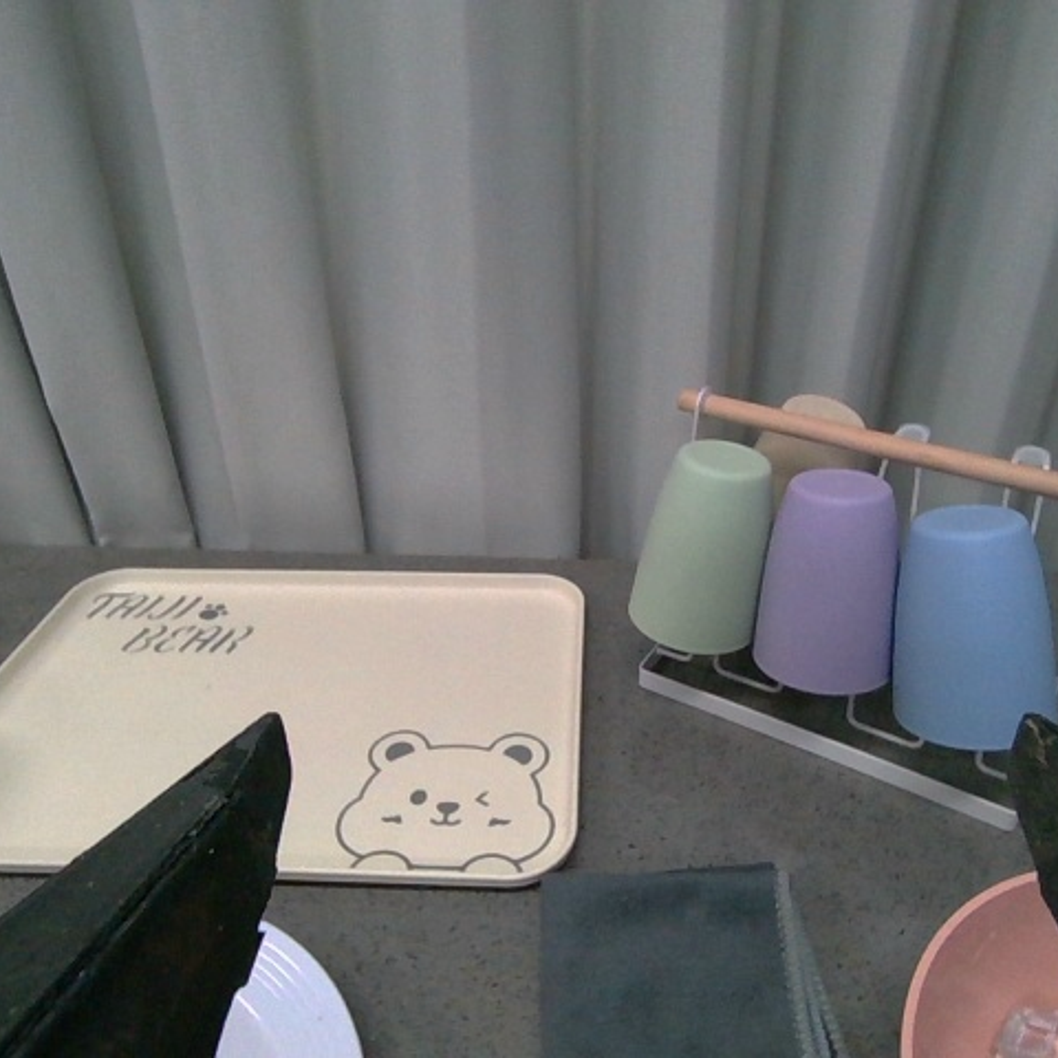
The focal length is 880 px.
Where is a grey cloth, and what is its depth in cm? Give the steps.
Location: (677, 957)
Edge pixels: (541, 959), (814, 959)
Apparent span = 814 − 541 = 273 px
Real span ≈ 12.1 cm
Distance from the camera = focal length × real span / apparent span = 880 × 12.1 / 273 = 39.0 cm
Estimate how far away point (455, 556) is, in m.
0.71
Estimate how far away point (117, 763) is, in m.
0.51
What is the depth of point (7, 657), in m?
0.60
